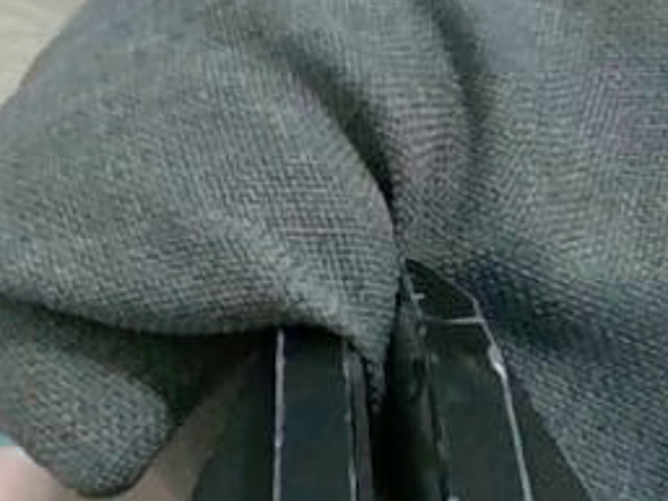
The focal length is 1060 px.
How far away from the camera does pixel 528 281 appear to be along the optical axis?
0.349 ft

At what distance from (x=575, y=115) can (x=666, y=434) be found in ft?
0.111

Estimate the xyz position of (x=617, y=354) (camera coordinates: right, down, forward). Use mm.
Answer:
(27, 10, 103)

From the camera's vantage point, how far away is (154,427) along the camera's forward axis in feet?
0.328

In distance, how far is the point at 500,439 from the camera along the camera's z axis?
8.0cm

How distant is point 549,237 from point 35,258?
5.0 cm

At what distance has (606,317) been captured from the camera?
10.4cm

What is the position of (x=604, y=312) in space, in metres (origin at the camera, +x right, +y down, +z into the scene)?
(0.026, 0.006, 0.104)

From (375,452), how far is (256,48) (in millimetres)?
42

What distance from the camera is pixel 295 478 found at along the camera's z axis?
0.076 meters

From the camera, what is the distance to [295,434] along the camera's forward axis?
8.0 cm

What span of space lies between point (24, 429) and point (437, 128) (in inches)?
1.99

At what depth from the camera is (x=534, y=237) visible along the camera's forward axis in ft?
0.350

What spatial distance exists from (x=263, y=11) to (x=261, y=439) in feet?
0.156

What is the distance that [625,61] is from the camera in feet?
0.378

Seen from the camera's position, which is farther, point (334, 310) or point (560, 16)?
point (560, 16)

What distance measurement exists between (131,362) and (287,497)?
3.2 centimetres

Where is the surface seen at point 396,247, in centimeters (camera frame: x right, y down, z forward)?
(0.6, 0.0, 10.3)

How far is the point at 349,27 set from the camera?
0.360 ft
